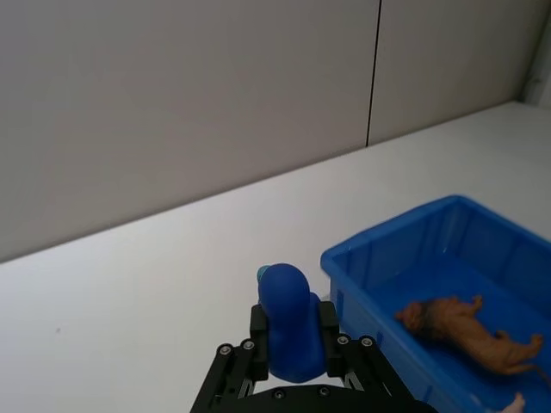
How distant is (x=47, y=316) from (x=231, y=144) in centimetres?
29.5

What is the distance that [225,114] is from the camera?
459 millimetres

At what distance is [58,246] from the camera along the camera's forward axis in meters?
0.401

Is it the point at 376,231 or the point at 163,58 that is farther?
the point at 163,58

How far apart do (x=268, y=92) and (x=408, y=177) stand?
24.6cm

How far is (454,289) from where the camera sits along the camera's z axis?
1.088ft

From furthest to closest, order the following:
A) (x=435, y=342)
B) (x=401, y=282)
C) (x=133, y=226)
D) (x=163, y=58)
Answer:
1. (x=133, y=226)
2. (x=163, y=58)
3. (x=401, y=282)
4. (x=435, y=342)

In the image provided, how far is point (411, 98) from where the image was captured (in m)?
0.615

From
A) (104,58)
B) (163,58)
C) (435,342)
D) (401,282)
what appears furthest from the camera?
(163,58)

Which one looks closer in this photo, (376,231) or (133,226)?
(376,231)

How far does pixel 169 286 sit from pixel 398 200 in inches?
12.43

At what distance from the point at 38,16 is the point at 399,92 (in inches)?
20.51

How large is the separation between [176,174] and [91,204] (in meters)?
0.111

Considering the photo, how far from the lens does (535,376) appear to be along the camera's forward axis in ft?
0.839

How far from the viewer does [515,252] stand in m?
0.303

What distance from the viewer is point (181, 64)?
0.403m

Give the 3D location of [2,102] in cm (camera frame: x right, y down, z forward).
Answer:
(-27.4, -9.9, 33.5)

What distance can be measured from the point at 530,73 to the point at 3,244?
0.988 m

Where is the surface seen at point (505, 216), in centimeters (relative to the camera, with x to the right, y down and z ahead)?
(29.0, 1.9, 42.6)

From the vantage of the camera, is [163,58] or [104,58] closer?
[104,58]

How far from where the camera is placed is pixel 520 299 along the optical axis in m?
0.313

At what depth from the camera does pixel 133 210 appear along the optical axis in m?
0.456

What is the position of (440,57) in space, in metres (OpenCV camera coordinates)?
(0.291, -0.257, 0.599)
